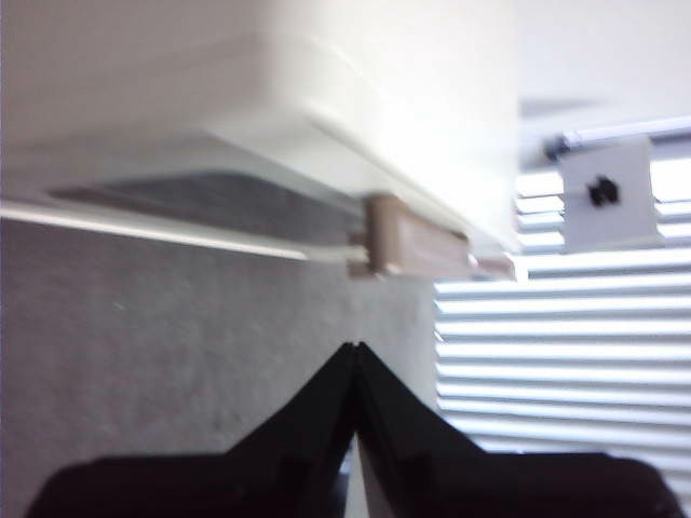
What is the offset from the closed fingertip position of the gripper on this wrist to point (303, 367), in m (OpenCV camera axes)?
(-0.049, 0.076, 0.355)

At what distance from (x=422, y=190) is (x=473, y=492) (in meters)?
0.12

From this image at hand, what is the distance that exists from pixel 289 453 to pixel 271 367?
35.9 cm

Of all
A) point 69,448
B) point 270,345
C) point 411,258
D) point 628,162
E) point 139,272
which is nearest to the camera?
point 411,258

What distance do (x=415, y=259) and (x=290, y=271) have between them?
29.0cm

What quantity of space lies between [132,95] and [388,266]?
0.296 ft

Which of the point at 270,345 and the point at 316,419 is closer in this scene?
the point at 316,419

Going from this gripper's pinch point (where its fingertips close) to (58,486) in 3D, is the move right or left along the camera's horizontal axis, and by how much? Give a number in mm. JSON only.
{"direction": "left", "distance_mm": 34}

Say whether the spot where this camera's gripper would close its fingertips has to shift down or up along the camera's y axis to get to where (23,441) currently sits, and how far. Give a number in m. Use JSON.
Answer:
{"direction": "down", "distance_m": 0.058}

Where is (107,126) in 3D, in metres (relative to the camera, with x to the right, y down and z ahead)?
(-0.055, -0.030, 0.111)

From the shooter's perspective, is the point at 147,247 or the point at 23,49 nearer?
the point at 23,49

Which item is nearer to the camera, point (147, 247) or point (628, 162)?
point (147, 247)

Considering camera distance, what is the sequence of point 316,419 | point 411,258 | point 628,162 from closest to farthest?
point 316,419
point 411,258
point 628,162

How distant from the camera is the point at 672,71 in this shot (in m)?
0.97

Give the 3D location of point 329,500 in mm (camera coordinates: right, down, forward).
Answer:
(-4, 44, 89)

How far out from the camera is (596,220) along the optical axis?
114.1cm

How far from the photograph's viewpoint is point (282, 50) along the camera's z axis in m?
0.09

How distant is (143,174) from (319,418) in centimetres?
10.0

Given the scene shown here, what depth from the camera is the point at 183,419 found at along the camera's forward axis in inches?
12.96

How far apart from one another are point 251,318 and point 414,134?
28.1 centimetres

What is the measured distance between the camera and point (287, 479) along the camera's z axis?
6.0cm

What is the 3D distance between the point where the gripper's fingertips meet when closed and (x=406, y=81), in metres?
0.09

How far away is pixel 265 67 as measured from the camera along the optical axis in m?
0.09

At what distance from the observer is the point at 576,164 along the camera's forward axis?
4.002 feet

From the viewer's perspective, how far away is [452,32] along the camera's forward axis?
0.667 ft

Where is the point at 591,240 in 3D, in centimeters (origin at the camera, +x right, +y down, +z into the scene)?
(54.7, -4.5, 113.4)

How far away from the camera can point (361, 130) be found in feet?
0.40
